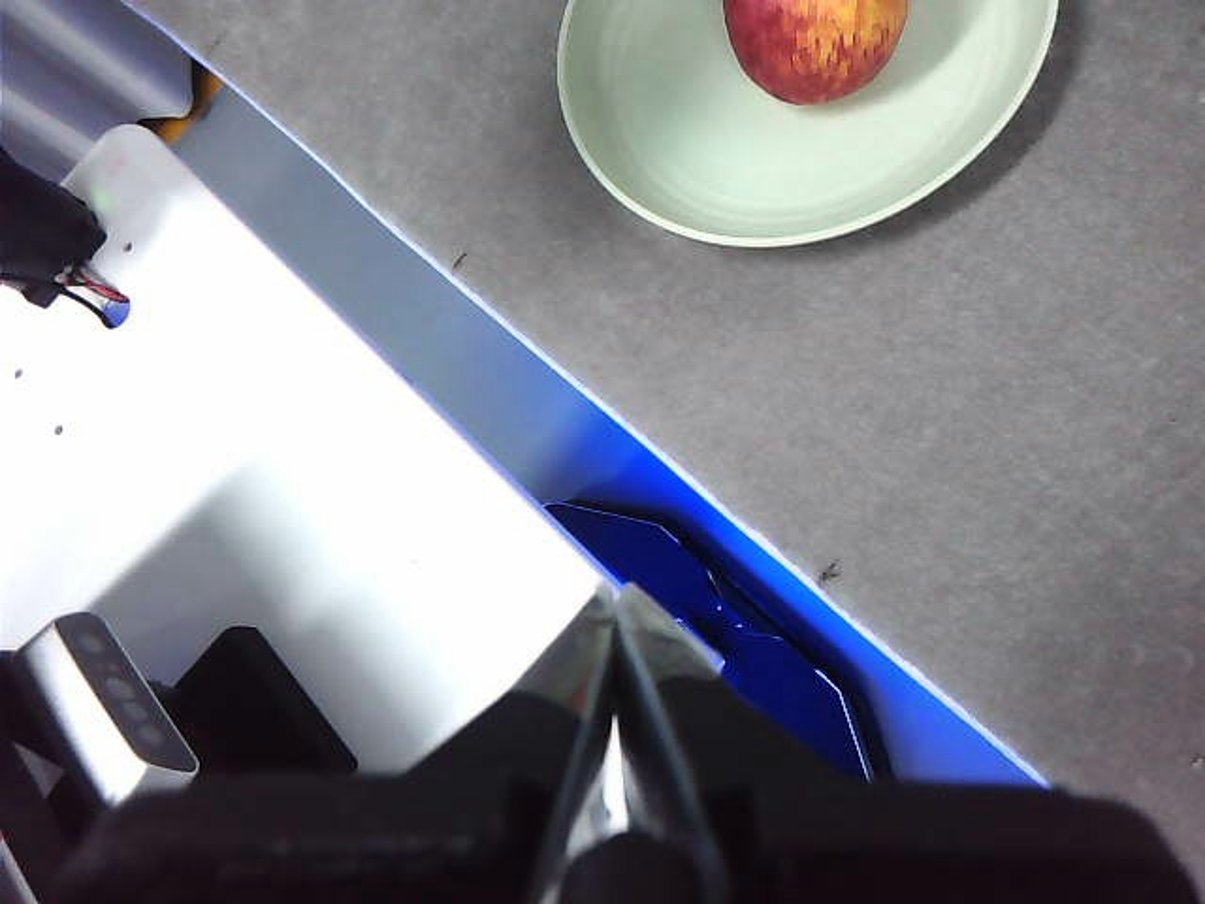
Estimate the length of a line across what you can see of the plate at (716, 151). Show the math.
Real size ~ 17.4 cm
Opposite edges: (567, 124), (1006, 124)
Size in the image = 1006 - 567 = 439 px
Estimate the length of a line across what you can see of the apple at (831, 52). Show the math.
Real size ~ 6.0 cm
Opposite edges: (735, 52), (893, 52)
Size in the image = 893 - 735 = 158 px
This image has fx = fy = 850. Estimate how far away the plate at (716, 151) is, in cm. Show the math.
Distance = focal length * real size / size in the image = 850 * 17.4 / 439 = 33.7 cm
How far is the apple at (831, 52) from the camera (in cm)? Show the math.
Distance = focal length * real size / size in the image = 850 * 6.0 / 158 = 32.3 cm
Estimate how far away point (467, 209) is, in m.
0.402
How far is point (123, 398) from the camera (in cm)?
44.0
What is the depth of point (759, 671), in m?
0.939
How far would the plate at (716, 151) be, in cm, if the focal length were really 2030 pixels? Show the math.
Distance = focal length * real size / size in the image = 2030 * 17.4 / 439 = 80.5 cm
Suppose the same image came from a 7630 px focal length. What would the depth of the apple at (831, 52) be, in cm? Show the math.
Distance = focal length * real size / size in the image = 7630 * 6.0 / 158 = 289.7 cm
